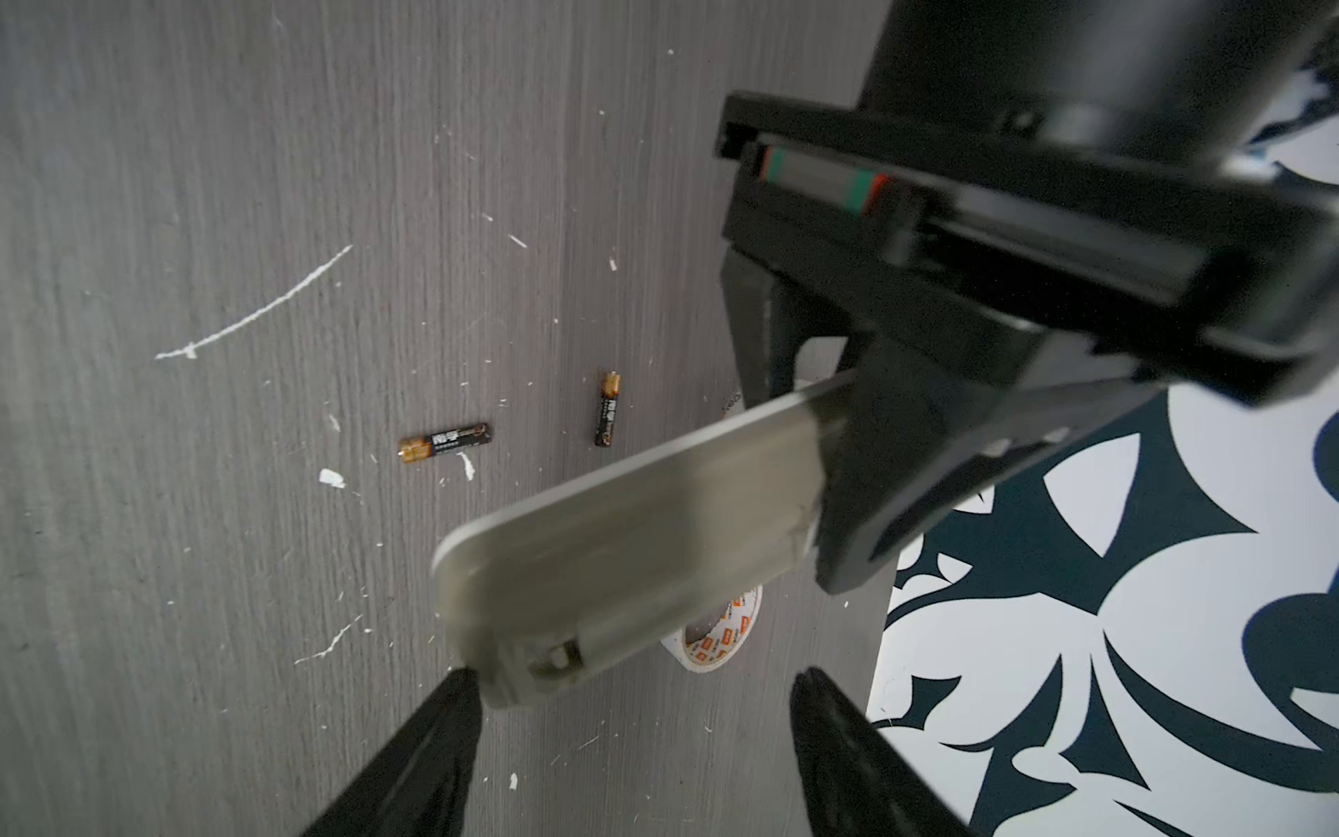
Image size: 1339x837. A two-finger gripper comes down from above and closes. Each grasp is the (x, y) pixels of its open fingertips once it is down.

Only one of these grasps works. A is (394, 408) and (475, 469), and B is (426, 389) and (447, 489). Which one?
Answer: B

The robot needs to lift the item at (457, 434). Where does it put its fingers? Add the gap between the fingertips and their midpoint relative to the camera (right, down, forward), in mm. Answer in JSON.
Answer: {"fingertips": [[430, 383], [448, 495]], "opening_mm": 56, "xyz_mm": [-102, 8, 240]}

